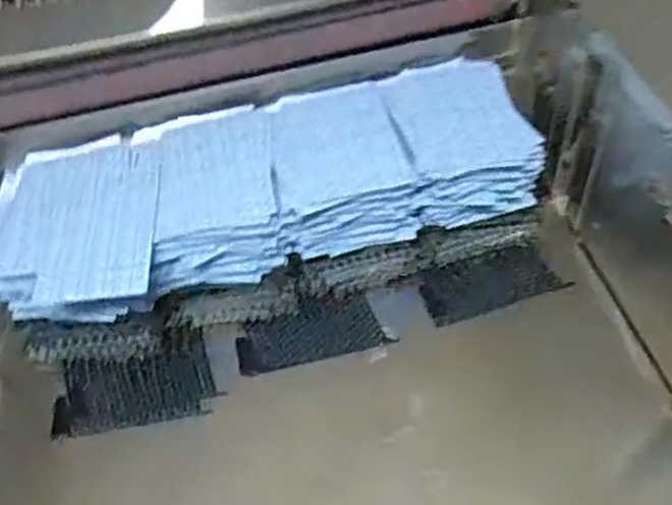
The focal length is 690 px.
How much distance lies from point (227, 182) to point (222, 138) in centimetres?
7.2

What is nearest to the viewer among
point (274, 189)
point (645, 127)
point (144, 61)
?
point (645, 127)

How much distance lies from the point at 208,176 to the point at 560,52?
1.361 ft

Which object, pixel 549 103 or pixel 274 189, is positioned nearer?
pixel 274 189

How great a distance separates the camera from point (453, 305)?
78.9 cm

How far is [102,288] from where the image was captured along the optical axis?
688 millimetres

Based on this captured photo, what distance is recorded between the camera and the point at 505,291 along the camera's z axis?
31.54 inches

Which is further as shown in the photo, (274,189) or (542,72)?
(542,72)

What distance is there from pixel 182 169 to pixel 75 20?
296mm

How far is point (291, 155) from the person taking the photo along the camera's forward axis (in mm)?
759

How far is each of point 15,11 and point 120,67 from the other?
0.213 m

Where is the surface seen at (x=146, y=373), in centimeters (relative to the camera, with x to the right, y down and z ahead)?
(-21.1, 13.4, 76.5)

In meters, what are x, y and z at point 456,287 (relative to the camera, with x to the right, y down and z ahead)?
(0.140, 0.041, 0.799)

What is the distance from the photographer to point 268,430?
734mm

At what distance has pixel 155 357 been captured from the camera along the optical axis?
0.769 meters

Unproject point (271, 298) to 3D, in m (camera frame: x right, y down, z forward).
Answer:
(-0.074, 0.053, 0.785)

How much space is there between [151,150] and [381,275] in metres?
0.300

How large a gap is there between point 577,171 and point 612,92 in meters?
0.138

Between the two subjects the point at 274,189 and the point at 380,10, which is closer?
the point at 274,189

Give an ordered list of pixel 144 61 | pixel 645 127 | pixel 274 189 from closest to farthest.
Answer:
pixel 645 127 < pixel 274 189 < pixel 144 61

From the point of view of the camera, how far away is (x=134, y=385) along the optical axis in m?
0.761

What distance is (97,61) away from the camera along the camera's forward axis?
0.775m

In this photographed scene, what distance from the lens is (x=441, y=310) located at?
0.769m
